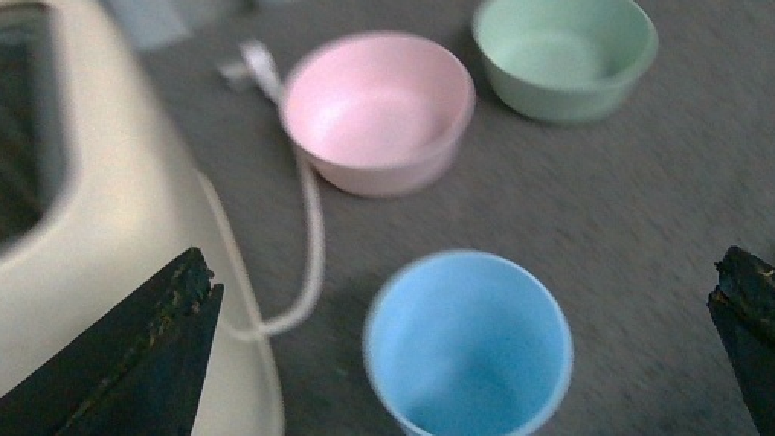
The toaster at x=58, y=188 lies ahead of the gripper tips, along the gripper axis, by 0.082 m.
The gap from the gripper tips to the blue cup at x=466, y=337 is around 0.195 m.
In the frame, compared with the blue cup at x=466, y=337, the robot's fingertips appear higher.
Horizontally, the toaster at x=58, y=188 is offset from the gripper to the left.
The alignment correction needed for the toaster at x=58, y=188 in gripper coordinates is 0.118 m left and 0.044 m down.
